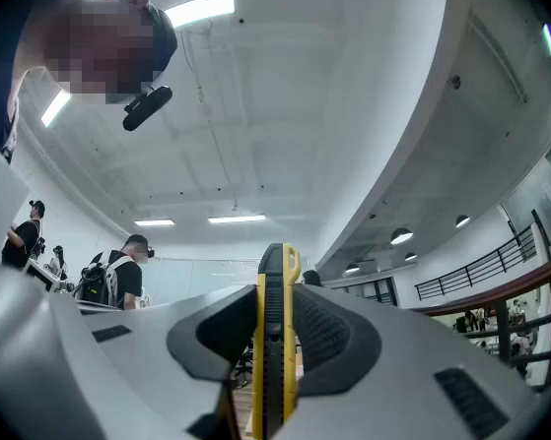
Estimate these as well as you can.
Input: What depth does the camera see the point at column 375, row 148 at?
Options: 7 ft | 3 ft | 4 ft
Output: 4 ft
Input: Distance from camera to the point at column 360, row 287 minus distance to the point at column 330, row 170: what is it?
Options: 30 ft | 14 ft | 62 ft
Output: 14 ft
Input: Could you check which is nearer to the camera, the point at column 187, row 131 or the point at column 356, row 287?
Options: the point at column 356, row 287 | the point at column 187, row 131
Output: the point at column 187, row 131
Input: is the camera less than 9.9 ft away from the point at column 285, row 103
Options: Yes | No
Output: Yes
